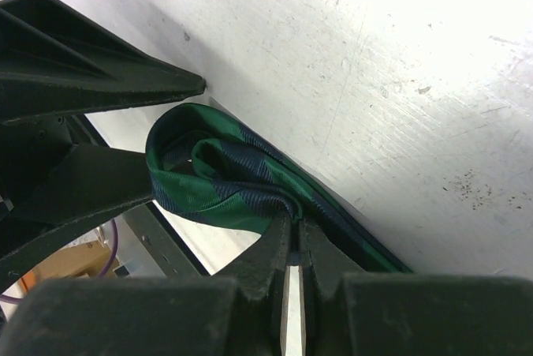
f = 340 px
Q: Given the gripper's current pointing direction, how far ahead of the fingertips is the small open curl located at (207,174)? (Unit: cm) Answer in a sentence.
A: The approach-axis offset between the TCP and the small open curl located at (207,174) is 1.7 cm.
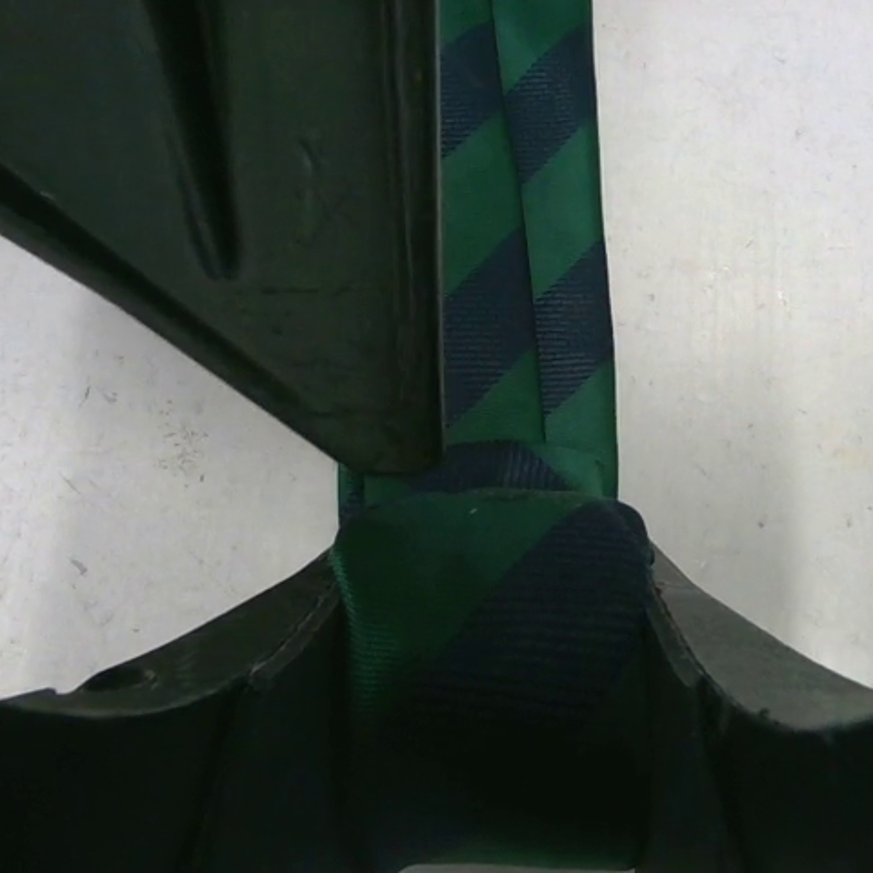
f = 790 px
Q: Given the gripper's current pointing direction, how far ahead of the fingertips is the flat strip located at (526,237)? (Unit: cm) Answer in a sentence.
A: The approach-axis offset between the TCP and the flat strip located at (526,237) is 5.8 cm.
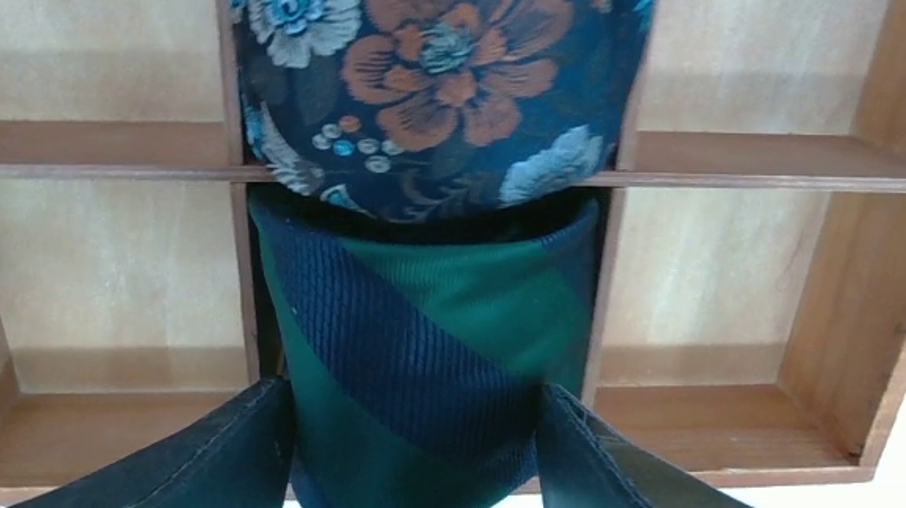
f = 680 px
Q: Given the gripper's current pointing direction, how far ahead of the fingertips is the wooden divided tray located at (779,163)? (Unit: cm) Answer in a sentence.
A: The approach-axis offset between the TCP and the wooden divided tray located at (779,163) is 5.2 cm.
